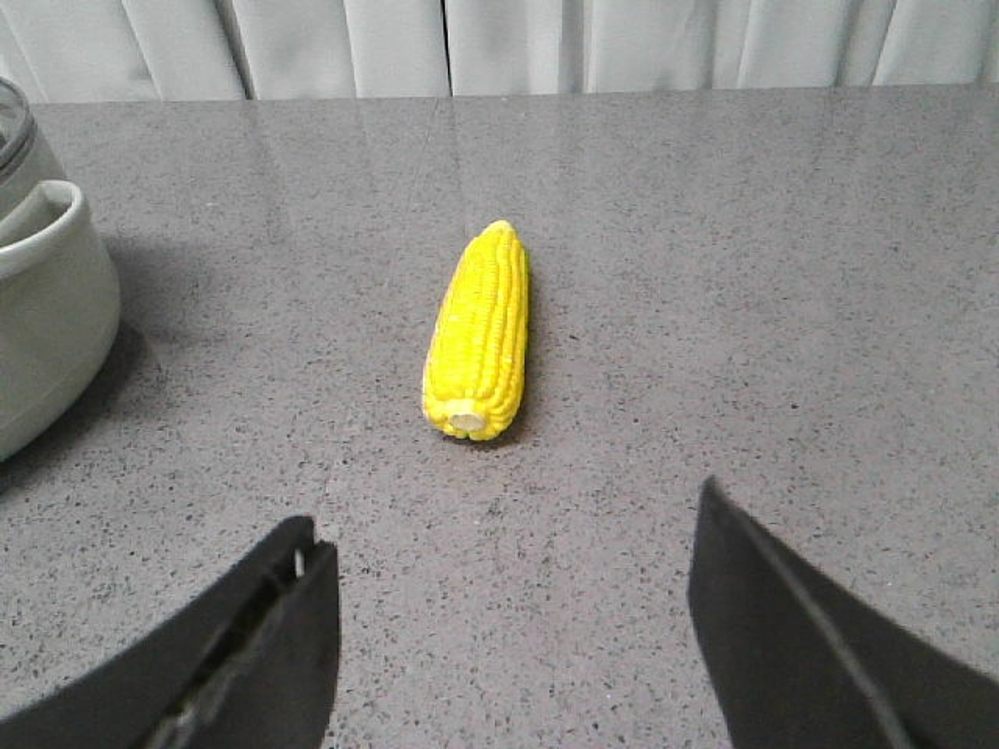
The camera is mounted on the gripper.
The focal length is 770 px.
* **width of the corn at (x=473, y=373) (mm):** 49
